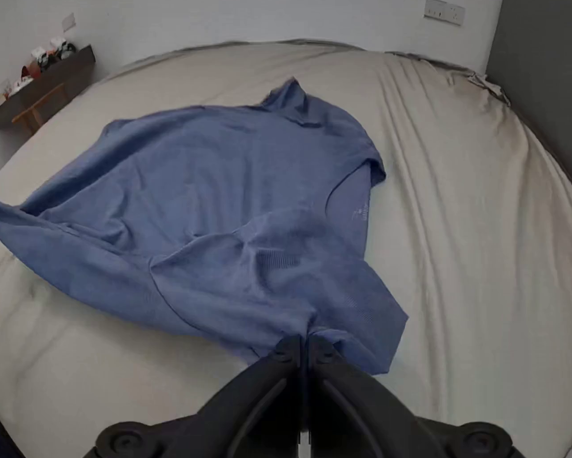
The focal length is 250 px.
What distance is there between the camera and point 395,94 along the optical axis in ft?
1.802

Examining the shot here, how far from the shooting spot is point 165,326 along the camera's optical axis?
198 mm

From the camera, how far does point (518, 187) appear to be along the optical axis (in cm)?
32.8

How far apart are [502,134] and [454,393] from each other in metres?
0.615

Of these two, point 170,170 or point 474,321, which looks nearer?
point 474,321

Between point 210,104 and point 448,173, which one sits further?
point 210,104

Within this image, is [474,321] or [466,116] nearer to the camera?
[474,321]

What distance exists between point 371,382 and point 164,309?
0.619 ft

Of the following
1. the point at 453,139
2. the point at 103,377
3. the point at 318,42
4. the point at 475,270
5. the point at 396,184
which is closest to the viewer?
the point at 103,377

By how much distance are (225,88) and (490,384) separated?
0.781 m

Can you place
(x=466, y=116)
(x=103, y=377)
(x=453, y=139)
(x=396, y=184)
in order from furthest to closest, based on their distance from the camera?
(x=466, y=116)
(x=453, y=139)
(x=396, y=184)
(x=103, y=377)

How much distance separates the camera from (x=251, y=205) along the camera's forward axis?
29.4cm

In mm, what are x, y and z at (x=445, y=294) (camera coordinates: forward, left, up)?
(233, -173, -70)

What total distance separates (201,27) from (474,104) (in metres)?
1.242

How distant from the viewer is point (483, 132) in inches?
17.50

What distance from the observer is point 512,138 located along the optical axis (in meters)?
0.438

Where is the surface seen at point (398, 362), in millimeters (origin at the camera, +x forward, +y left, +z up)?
(197, -102, -123)

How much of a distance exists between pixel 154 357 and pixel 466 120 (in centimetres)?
74.0

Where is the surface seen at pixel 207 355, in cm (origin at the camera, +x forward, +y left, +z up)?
(21.0, 7.5, -11.7)

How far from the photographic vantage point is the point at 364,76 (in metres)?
0.634

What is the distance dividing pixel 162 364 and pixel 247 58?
3.183ft

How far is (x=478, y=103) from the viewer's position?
55.8 centimetres

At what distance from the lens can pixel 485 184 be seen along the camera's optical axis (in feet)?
1.099
